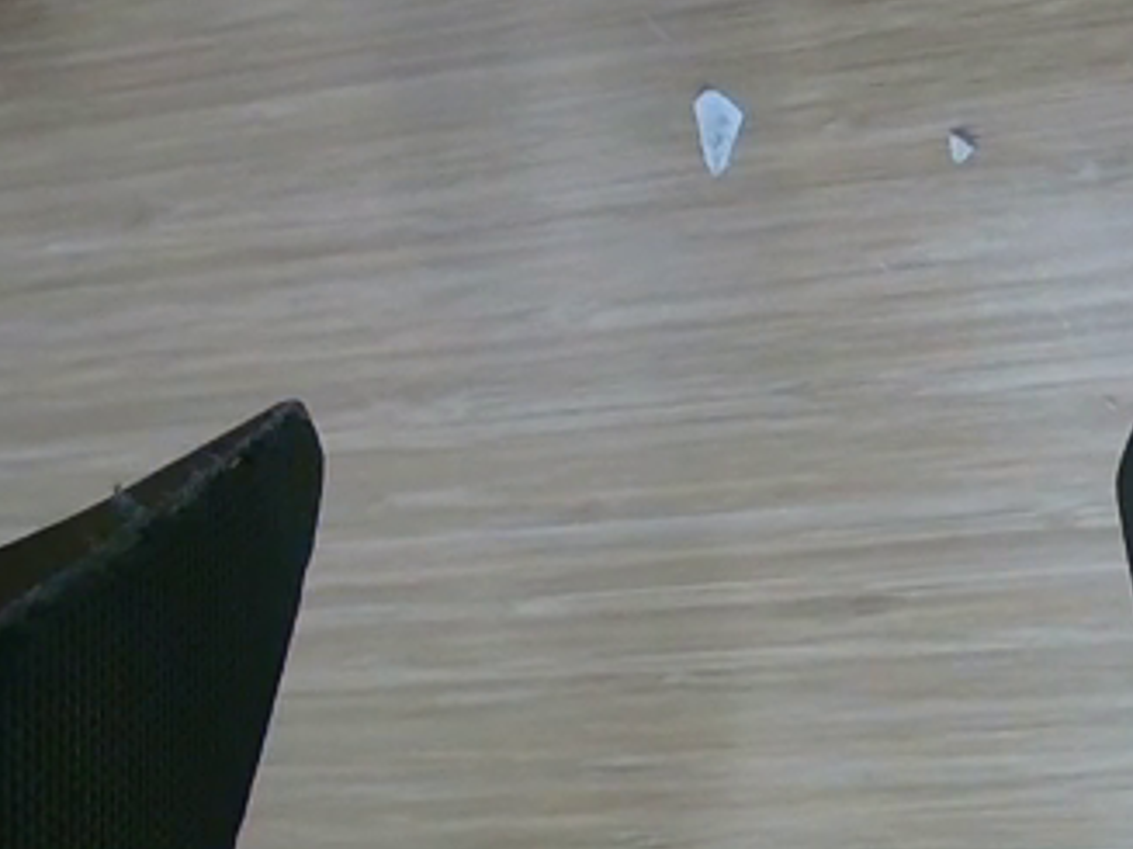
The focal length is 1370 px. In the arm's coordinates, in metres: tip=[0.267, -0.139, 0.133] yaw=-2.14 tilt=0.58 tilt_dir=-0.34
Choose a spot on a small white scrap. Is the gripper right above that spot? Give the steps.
Small white scrap: pixel (715, 116)
Where the gripper would land: (828, 173)
Offset right in the picture ≈ -0.022 m
Offset up in the picture ≈ 0.011 m
Picture right, in the arm's axes = (cos(yaw), sin(yaw)) = (cos(-2.14), sin(-2.14)) = (-0.539, -0.842)
Picture up, in the arm's axes = (-sin(yaw), cos(yaw)) = (0.842, -0.539)
Move = offset right * picture right + offset up * picture up = -0.022 * (-0.539, -0.842) + 0.011 * (0.842, -0.539) = (0.021, 0.013) m
Target = tip + move = (0.267, -0.139) + (0.021, 0.013) = (0.288, -0.126) m
Length of the move = sqrt(0.021^2 + 0.013^2) = 0.025 m
Lined up (within 0.02 m)? 0.025 >= 0.02, so no
